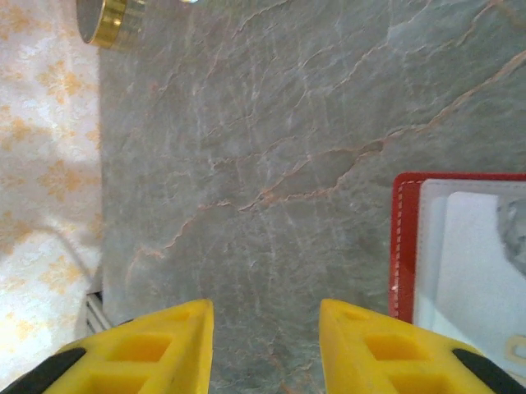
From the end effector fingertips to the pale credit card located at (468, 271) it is 59mm.
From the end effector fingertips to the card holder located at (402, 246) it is 51mm.
